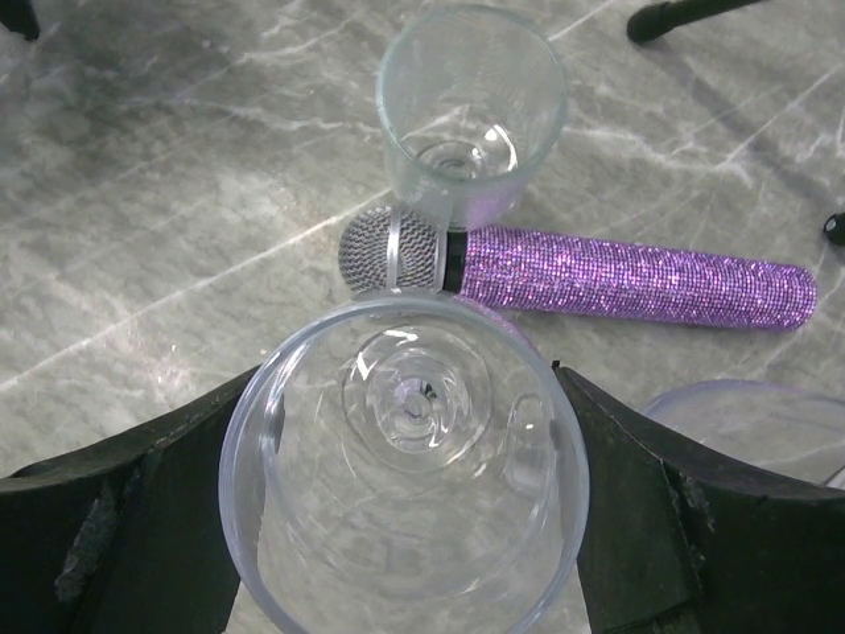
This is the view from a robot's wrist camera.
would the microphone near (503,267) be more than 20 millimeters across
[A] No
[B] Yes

B

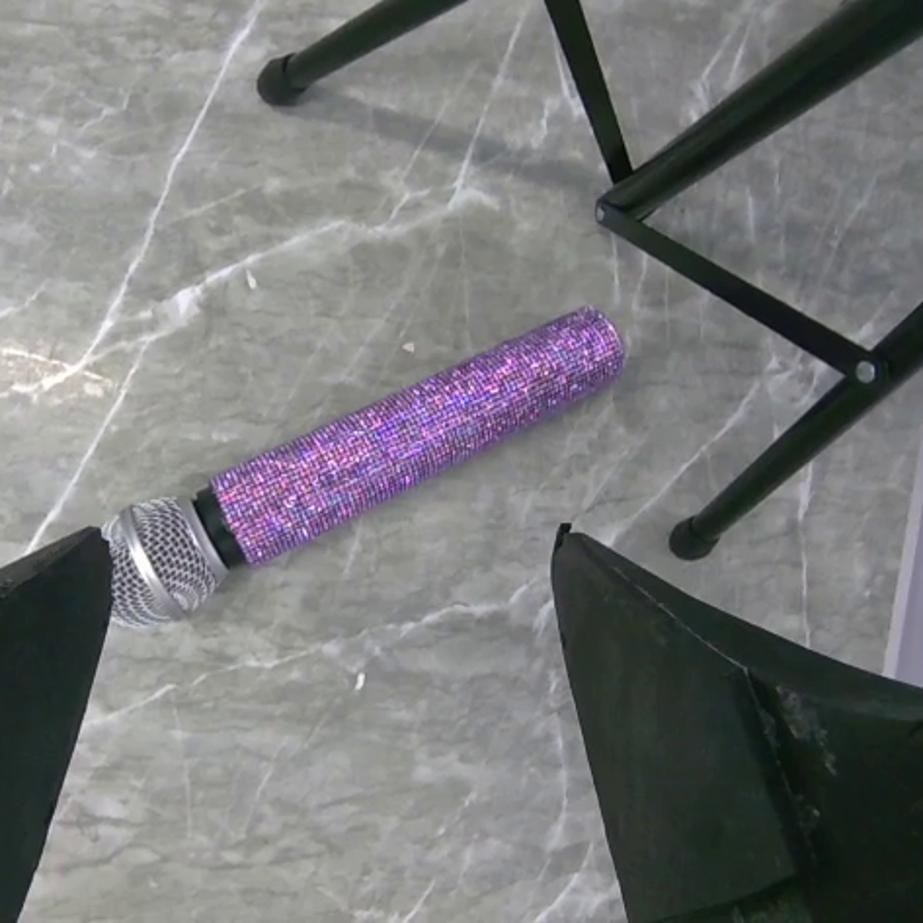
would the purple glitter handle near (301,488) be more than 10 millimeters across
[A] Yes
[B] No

A

